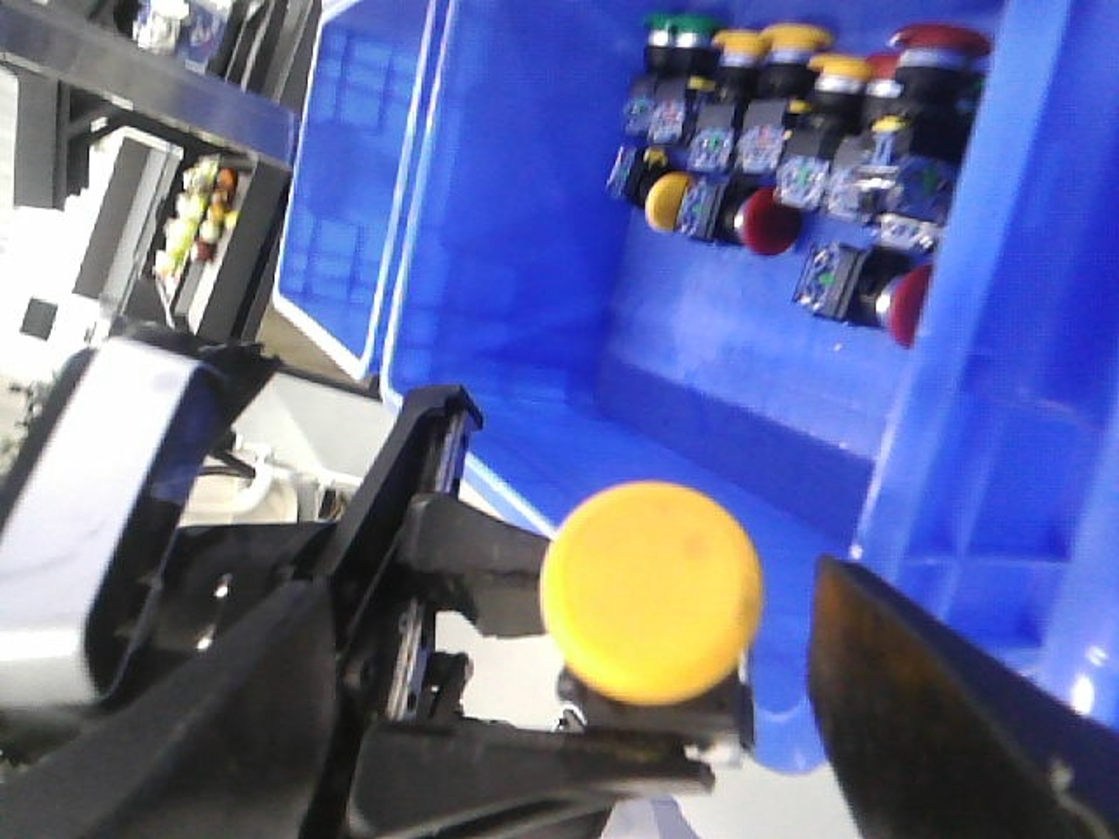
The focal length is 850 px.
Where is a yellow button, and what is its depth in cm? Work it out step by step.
Position in the image: (651, 577)
Opposite edges: (541, 593), (761, 593)
Size in pixels = 761 - 541 = 220 px
Actual size ≈ 3.6 cm
Distance = focal length · actual size / size in pixels = 850 · 3.6 / 220 = 13.9 cm
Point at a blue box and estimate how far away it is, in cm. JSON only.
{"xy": [623, 350], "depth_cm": 58.6}
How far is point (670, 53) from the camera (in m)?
0.52
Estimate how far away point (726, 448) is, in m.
0.49
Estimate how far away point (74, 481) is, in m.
0.17
